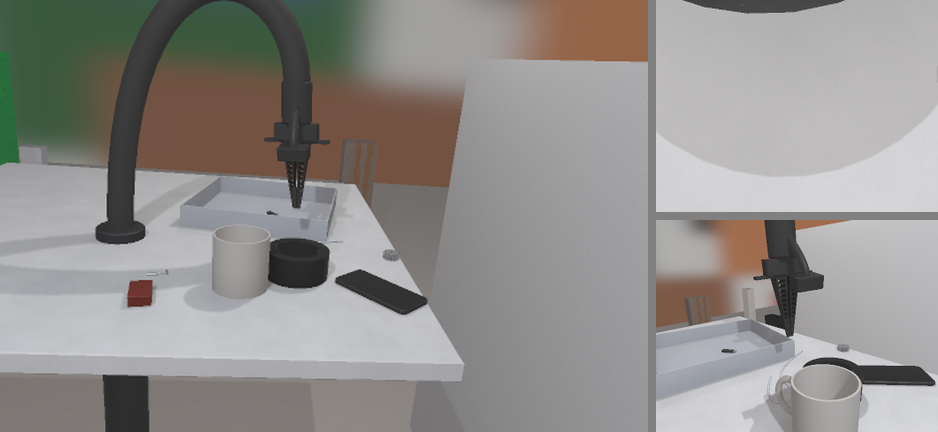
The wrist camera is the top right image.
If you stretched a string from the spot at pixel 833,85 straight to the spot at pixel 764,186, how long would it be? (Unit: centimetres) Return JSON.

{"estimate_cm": 3.6}

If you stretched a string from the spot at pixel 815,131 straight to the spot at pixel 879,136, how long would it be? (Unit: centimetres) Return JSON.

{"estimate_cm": 1.8}

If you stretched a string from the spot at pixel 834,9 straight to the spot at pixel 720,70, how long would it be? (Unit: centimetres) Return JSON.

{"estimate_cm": 3.7}

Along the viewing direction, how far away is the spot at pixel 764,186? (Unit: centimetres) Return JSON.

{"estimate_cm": 20.4}

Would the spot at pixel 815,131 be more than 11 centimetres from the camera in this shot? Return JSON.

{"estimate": true}

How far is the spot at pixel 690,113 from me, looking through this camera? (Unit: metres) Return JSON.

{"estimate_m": 0.202}

